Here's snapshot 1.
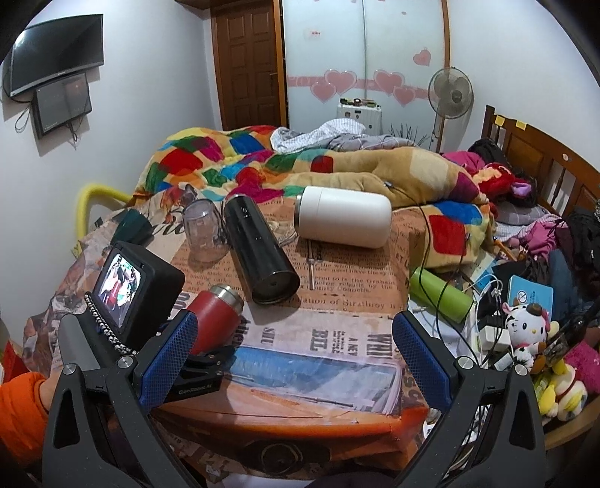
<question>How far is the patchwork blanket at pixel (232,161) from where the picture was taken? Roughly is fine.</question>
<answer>about 918mm</answer>
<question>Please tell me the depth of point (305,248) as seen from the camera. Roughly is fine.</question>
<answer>about 367mm</answer>
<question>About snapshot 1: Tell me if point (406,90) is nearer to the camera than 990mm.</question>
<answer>no</answer>
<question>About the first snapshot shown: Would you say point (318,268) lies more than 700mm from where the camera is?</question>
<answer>no</answer>
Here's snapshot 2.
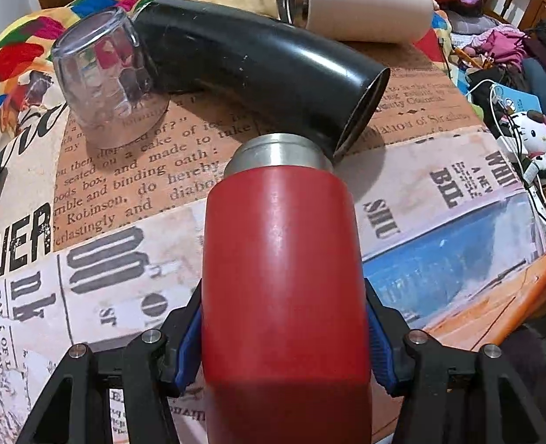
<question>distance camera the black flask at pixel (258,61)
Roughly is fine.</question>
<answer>about 121mm</answer>
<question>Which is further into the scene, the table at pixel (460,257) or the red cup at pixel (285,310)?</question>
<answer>the table</answer>
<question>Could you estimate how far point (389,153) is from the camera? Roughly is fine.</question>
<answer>about 160mm</answer>
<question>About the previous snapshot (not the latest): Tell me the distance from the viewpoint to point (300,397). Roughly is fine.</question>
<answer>about 207mm</answer>
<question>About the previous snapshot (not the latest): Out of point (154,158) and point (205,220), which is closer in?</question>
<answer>point (205,220)</answer>
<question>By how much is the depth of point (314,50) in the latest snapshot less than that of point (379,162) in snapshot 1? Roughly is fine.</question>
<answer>530mm</answer>
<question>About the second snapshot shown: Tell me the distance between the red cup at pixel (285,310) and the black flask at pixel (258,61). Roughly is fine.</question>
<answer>about 118mm</answer>
